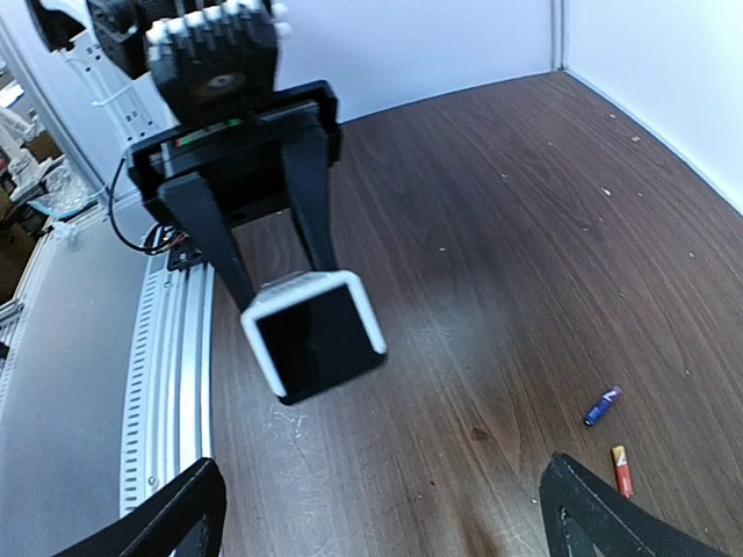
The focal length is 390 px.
**For someone being photographed and looking back at this camera, is the red-orange battery at (620, 455) on their right or left?**
Left

**For a person standing where the camera is and facing the same way, which hand, left or right, is nearer to the blue battery at (612, 395)?**
Right

